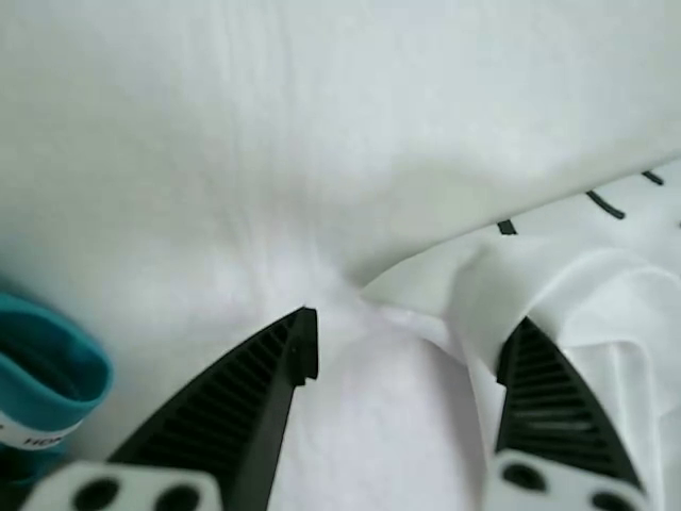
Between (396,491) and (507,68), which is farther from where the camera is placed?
(396,491)

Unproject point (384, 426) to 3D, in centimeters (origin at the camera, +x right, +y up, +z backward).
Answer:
(1.8, -5.9, -16.3)

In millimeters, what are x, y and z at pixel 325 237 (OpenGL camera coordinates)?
(-1, 3, -141)

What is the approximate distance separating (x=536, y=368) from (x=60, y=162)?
128 mm

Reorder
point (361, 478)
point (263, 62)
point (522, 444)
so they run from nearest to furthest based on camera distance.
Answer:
1. point (522, 444)
2. point (263, 62)
3. point (361, 478)

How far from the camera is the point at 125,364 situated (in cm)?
15.6

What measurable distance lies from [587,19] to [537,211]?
0.051 metres

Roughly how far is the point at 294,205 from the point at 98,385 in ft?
0.269

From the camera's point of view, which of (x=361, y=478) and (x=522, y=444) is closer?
(x=522, y=444)

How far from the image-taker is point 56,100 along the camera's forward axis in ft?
0.405

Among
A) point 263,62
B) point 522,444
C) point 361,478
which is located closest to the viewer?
point 522,444

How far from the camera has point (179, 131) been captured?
0.127 metres

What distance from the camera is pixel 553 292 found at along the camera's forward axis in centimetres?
12.6

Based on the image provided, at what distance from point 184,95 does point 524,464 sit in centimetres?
11.0

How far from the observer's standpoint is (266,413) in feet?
0.312

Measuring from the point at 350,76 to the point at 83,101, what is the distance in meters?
0.068

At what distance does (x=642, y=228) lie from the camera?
0.141 metres

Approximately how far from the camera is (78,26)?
0.381 ft

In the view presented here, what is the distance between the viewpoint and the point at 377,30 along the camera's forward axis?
11.8 centimetres

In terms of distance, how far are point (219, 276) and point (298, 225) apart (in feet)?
0.094

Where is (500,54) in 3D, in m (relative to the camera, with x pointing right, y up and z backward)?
(0.043, 0.049, -0.122)

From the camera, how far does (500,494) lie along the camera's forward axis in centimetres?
7.1
